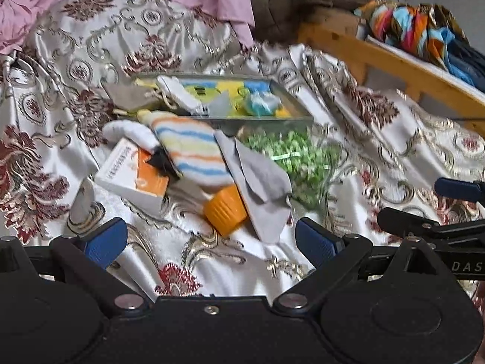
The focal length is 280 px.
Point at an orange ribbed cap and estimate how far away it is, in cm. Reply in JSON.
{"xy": [225, 210], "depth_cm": 29.2}
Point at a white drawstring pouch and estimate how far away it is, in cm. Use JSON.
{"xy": [179, 94], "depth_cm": 50.4}
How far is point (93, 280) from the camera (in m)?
0.064
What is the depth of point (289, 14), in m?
0.857
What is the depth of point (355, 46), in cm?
68.7
